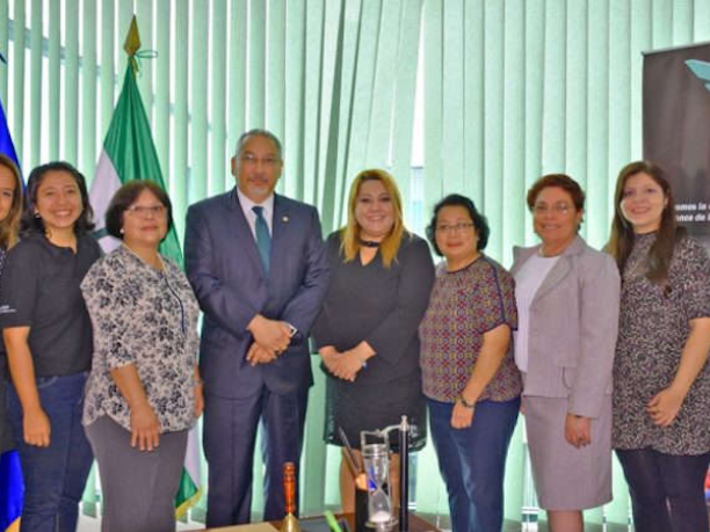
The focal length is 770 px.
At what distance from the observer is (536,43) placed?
3550 millimetres

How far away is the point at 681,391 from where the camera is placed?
245cm

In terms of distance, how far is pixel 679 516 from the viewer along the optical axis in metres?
2.50

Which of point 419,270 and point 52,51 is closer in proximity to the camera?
point 419,270

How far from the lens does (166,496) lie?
250 centimetres

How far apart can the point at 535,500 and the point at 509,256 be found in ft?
3.83

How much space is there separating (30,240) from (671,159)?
2.52 metres

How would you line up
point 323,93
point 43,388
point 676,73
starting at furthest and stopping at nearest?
point 323,93, point 676,73, point 43,388

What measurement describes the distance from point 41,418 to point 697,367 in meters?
2.17

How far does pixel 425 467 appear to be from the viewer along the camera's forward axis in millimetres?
3676

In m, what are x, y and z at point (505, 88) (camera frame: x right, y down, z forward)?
(0.70, -0.83, 3.60)

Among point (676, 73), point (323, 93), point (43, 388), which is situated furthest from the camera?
point (323, 93)

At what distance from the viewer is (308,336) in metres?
3.00

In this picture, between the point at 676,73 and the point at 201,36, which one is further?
the point at 201,36

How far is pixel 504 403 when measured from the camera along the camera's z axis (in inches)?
109

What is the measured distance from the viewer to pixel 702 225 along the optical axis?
3125mm

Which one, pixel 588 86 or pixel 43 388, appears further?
pixel 588 86

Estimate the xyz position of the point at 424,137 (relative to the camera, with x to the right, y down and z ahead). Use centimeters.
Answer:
(33, -62, 367)

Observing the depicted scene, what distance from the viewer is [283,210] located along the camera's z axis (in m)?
3.01

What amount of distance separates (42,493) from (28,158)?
1947 millimetres

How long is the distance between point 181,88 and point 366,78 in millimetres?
925

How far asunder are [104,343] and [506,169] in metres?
2.05

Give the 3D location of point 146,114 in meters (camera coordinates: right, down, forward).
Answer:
(-1.03, -0.75, 3.78)
